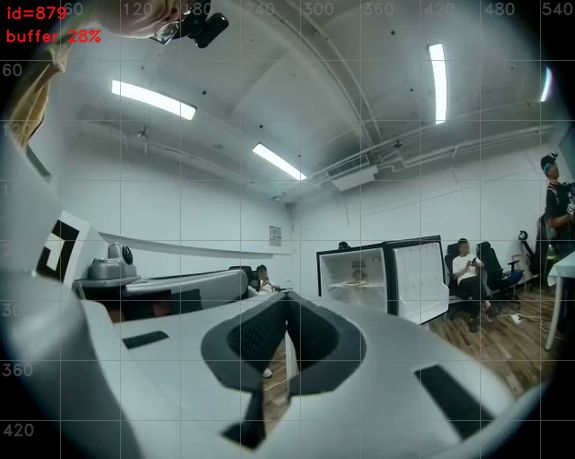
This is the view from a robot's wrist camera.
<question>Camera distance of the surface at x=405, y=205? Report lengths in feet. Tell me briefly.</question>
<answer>Maybe 7 ft.</answer>
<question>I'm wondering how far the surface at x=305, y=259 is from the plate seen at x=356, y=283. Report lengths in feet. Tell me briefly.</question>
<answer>Best guess: 10 ft.</answer>
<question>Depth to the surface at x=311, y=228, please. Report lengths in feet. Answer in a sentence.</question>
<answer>The depth is 12 ft.</answer>
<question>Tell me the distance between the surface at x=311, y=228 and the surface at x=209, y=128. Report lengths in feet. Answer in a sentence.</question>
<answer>The distance is about 11 ft.</answer>
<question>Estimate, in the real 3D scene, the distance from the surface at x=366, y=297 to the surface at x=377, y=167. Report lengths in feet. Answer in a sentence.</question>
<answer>They're about 9 ft apart.</answer>
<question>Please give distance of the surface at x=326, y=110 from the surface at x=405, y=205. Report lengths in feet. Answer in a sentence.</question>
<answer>They're about 8 ft apart.</answer>
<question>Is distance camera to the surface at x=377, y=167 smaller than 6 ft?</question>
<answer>No</answer>
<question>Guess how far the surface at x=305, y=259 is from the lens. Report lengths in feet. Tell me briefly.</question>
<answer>Roughly 12 ft from the viewpoint.</answer>
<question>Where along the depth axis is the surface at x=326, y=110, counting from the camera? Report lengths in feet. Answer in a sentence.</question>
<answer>It's roughly 6 ft from the lens.</answer>
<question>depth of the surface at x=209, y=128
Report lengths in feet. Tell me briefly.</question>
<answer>Roughly 6 ft.</answer>
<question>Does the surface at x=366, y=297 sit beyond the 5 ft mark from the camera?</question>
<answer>No</answer>
